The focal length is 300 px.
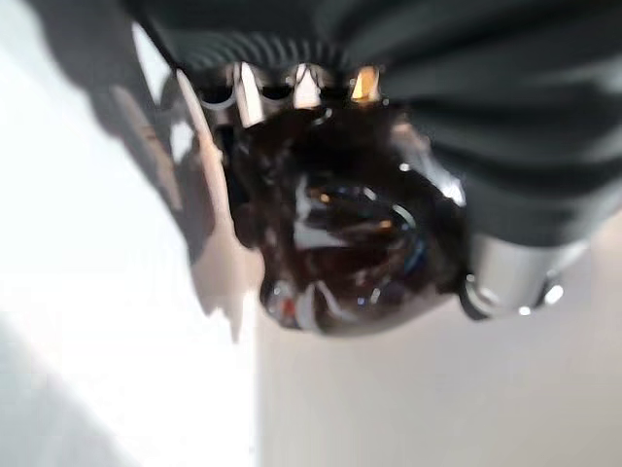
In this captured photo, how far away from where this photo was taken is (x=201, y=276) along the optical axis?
0.121 m

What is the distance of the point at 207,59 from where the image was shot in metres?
0.077

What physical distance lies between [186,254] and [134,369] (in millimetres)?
44

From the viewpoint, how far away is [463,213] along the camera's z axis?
7.6 centimetres

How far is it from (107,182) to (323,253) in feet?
0.187

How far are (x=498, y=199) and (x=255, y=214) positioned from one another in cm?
6.8

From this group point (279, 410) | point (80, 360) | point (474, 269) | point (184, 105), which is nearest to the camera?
point (80, 360)

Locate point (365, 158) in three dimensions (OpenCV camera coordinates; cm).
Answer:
(1.4, -2.7, 8.8)

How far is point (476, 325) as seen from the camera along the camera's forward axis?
21.8 cm

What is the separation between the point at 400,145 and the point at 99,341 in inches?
3.53

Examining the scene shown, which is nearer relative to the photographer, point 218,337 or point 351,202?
point 351,202

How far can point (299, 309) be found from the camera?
0.318 ft

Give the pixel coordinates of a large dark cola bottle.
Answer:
(340, 243)

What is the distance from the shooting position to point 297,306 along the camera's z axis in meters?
0.097

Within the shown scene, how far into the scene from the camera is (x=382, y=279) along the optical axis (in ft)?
0.291

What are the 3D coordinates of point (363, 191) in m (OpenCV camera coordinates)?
(0.013, -0.017, 0.086)

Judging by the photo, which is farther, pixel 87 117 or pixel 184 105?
pixel 184 105

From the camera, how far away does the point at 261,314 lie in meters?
0.218
